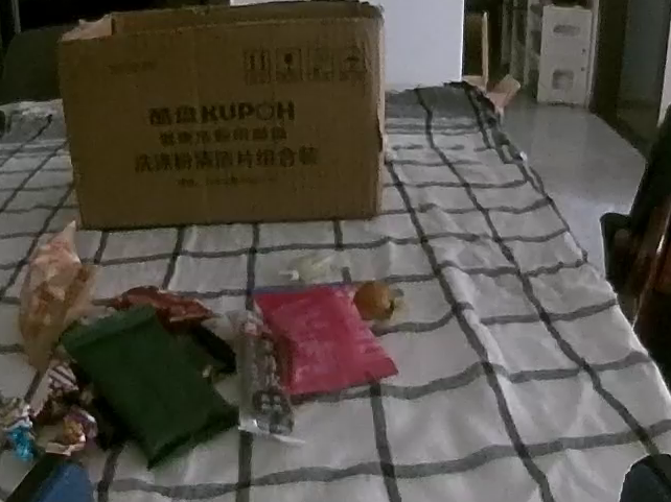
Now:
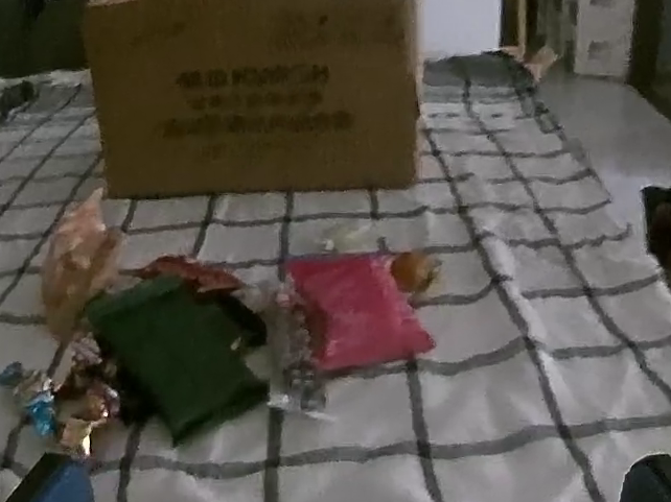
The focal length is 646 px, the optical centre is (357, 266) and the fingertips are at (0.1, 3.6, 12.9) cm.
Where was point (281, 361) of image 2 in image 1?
[250, 387]
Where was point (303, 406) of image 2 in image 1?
[272, 430]
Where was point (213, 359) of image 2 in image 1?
[186, 386]
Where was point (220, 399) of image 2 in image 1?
[193, 424]
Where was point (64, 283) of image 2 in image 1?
[40, 313]
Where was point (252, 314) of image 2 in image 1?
[222, 343]
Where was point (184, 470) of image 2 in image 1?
[160, 492]
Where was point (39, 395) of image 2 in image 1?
[18, 420]
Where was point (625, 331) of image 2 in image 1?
[581, 354]
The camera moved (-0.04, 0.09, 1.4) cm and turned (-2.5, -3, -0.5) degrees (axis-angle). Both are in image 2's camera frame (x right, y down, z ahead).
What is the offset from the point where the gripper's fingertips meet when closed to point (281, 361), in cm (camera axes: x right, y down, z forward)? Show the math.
In image 1: (250, 387)
Lens distortion: small
Without the rotation = (250, 387) rotated by (2.5, 3, 0.5) degrees = (284, 356)
Parallax in y = 356 - 361 = -5 px, too small to triangulate
Depth by eye ≈ 27.9 cm
Right of the camera = (x - centre x) * depth / focal length = (281 - 357) * 27.9 / 646 = -3.3 cm
Down from the camera = (y - centre y) * depth / focal length = (361 - 266) * 27.9 / 646 = 4.1 cm
Offset = (right, down, depth) - fingertips = (-3.3, 4.1, 27.9) - (0.1, 3.6, 12.9) = (-3.4, 0.5, 15.0) cm
Would closing now pinch that exact spot? no
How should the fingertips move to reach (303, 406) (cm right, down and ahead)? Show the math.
In image 1: (272, 430)
Lens distortion: small
Without the rotation = (272, 430) rotated by (2.5, 3, 0.5) degrees = (306, 399)
Parallax in y = 399 - 406 = -7 px, too small to triangulate
Depth by eye ≈ 26.4 cm
Right of the camera = (x - centre x) * depth / focal length = (303 - 357) * 26.4 / 646 = -2.2 cm
Down from the camera = (y - centre y) * depth / focal length = (406 - 266) * 26.4 / 646 = 5.7 cm
Offset = (right, down, depth) - fingertips = (-2.2, 5.7, 26.4) - (0.1, 3.6, 12.9) = (-2.3, 2.1, 13.5) cm
Would closing now pinch that exact spot? no
